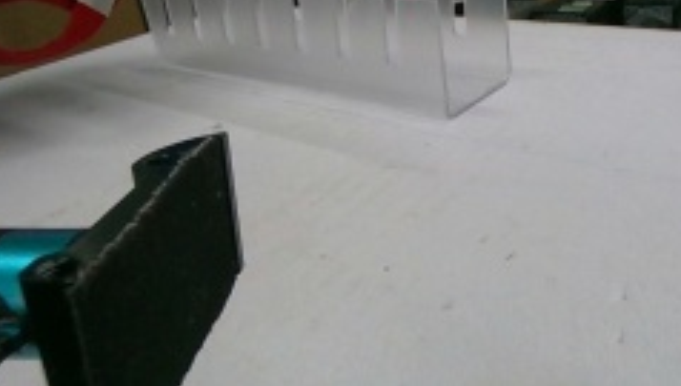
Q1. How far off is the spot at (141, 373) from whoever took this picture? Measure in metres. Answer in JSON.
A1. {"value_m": 0.081}

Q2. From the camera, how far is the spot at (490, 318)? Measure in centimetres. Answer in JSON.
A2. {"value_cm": 19.5}

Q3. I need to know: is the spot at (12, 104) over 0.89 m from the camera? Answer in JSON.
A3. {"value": false}

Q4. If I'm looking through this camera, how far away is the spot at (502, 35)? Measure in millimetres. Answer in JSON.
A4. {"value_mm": 355}

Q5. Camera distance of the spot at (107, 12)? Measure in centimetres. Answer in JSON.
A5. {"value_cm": 35.6}

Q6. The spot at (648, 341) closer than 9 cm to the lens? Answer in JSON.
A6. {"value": false}

